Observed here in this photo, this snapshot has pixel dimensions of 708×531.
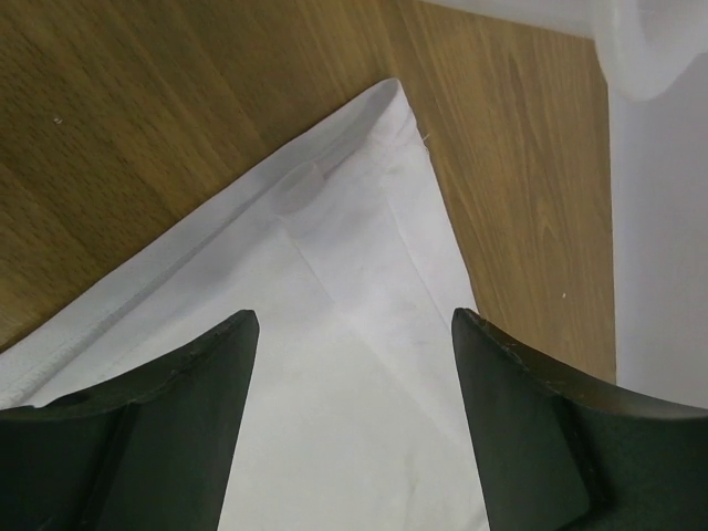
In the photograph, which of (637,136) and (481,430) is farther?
(637,136)

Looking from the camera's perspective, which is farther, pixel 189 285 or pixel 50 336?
pixel 189 285

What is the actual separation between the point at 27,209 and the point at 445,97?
0.599ft

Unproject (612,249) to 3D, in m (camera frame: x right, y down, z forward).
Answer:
(0.260, -0.013, 0.435)

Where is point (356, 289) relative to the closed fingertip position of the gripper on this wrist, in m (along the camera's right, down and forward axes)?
(0.002, -0.005, 0.062)

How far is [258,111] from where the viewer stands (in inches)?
6.18

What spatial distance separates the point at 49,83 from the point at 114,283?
0.060m

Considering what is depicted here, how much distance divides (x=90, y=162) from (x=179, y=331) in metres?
0.065

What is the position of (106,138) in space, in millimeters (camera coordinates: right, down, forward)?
(-75, -37, 129)

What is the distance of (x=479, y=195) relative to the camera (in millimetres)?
260

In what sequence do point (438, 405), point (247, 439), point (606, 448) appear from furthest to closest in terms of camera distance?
point (438, 405) → point (247, 439) → point (606, 448)

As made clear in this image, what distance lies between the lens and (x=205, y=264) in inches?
6.23

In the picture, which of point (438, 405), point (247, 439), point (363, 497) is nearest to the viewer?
point (247, 439)

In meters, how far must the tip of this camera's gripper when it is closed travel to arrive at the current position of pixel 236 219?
0.056

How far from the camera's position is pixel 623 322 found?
0.528 metres

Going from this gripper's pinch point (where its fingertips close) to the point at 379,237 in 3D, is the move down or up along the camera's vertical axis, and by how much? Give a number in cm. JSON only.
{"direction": "up", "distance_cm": 3.0}

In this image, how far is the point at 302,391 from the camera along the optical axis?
0.206 metres

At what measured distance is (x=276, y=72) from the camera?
157mm

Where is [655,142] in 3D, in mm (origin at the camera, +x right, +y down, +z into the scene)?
(256, -102, 365)

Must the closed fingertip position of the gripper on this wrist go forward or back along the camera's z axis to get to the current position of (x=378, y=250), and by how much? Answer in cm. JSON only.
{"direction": "forward", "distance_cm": 6.5}

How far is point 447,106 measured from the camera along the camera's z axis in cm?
22.1

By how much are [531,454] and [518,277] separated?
0.251m

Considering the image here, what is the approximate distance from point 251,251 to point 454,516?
0.980ft

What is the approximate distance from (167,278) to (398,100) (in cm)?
12.3

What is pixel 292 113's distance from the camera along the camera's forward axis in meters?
0.166

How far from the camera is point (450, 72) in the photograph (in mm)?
217

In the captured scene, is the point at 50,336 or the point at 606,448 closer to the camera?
the point at 606,448
